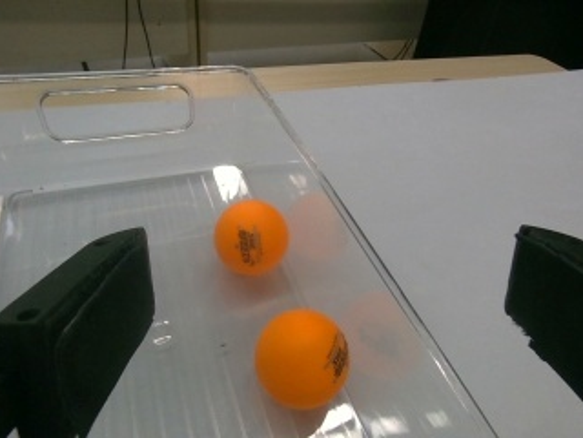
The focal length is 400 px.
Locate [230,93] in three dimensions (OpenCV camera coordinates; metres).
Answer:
(-0.040, -0.081, 0.257)

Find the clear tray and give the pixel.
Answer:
[117,114]

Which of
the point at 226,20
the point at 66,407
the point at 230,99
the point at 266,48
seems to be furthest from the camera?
the point at 266,48

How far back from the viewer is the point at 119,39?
1.28 metres

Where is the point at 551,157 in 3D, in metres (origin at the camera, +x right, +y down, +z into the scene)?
(0.243, -0.057, 0.368)

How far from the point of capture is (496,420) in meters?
0.19

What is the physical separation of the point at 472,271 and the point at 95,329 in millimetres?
239

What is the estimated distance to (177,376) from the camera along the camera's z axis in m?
0.18

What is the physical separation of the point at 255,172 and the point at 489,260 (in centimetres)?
17.3

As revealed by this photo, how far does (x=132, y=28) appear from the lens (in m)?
1.27

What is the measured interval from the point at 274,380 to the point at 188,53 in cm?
146.1

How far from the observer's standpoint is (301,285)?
0.23m

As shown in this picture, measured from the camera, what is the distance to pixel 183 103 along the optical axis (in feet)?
1.16

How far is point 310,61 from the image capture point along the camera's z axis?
5.328 feet

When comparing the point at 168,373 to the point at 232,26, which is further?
the point at 232,26

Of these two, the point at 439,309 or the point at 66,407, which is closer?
the point at 66,407

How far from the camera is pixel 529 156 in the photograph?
0.36 meters

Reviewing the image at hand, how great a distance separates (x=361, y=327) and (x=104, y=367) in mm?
161
